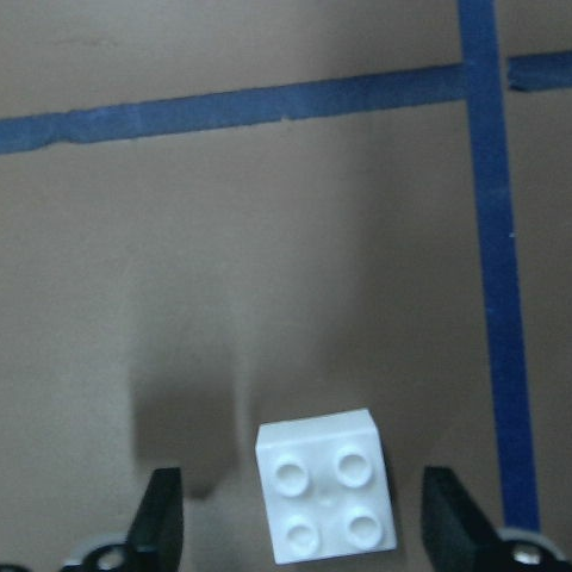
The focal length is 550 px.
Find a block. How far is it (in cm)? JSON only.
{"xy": [321, 464], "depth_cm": 14.8}
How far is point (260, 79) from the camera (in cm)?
16.0
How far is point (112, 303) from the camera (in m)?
0.17
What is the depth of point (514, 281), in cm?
15.9
